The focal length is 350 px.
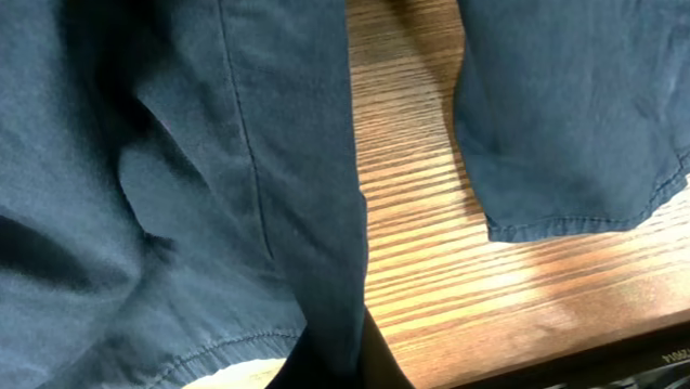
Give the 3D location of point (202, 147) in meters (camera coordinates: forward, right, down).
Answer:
(0.129, -0.053, -0.017)

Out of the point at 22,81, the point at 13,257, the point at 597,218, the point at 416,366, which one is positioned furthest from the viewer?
the point at 416,366

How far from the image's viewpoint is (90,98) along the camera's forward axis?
117 millimetres

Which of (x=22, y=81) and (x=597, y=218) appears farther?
(x=597, y=218)

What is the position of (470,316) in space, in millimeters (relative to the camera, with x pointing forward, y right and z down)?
(237, 85, 83)

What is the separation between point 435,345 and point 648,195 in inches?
6.26

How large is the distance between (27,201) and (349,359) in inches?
5.42

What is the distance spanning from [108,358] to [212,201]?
121 millimetres

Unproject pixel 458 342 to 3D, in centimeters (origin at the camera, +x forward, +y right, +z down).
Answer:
(25.2, 8.2, 10.7)

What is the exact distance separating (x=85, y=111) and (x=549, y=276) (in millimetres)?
262

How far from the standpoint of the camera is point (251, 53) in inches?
4.49

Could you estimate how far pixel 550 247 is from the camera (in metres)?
0.213

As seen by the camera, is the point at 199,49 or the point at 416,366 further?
the point at 416,366

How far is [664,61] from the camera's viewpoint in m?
0.151

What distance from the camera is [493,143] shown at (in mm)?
154

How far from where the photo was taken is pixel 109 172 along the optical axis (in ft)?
0.429

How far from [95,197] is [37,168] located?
20 millimetres

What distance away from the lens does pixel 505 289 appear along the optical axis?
228 millimetres

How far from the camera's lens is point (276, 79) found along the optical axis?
0.385 feet

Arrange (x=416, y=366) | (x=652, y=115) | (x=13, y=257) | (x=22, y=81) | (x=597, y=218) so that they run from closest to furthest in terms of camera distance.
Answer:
(x=22, y=81)
(x=13, y=257)
(x=652, y=115)
(x=597, y=218)
(x=416, y=366)

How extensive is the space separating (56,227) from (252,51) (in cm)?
10.5

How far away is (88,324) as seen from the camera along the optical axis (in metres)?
0.165
